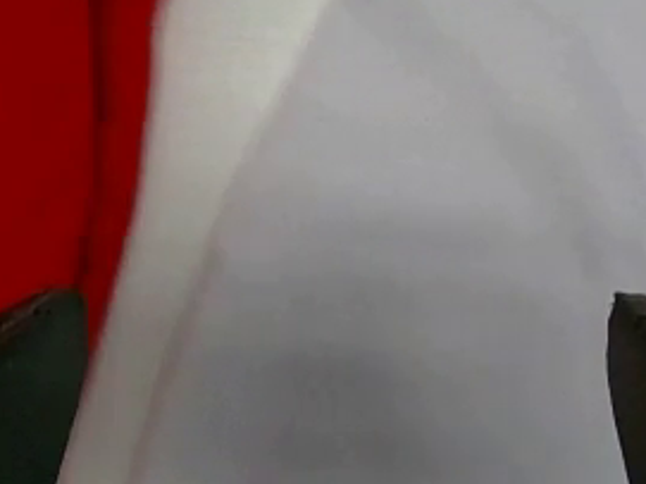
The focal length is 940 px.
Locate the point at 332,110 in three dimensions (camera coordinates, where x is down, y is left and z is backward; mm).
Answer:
(-40, -3, -286)

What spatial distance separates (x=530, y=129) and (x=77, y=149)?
134 mm

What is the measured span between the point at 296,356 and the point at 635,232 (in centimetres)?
11.0

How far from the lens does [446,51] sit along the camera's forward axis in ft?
0.921

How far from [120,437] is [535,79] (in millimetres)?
171

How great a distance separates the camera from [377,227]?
0.287 metres

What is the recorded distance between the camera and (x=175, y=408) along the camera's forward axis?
299mm

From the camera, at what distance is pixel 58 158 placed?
0.896 ft

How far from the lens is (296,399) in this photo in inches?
11.59

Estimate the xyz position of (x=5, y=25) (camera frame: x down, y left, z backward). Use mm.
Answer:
(-61, 89, -267)

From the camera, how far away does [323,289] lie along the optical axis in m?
0.291

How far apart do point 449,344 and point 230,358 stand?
68mm

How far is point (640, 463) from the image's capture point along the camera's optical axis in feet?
0.425

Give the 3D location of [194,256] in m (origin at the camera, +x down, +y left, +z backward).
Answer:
(0.004, 0.040, -0.295)

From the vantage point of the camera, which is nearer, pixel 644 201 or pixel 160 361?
pixel 644 201

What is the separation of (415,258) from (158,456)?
0.337 ft

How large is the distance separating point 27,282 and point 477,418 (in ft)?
0.460

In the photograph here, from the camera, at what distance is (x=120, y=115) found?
0.924 ft

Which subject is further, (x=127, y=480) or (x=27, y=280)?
(x=127, y=480)

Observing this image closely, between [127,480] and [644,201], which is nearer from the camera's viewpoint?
[644,201]

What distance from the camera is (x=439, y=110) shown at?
0.926ft
